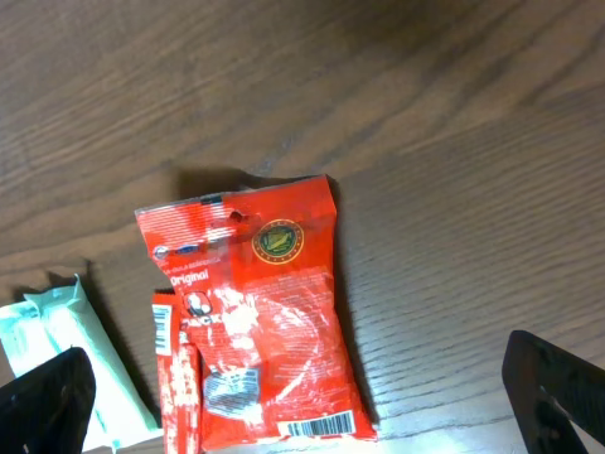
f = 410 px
Seen from the camera, the red packet located at (260, 317) lies at a depth of 226 mm.
Seen from the camera, the spot at (267, 372) lies at a depth of 233 mm.
The estimated distance from the red packet located at (260, 317) to the spot at (511, 61) is 194 mm.
The distance between the camera and the spot at (5, 279) comes out to 302 mm.
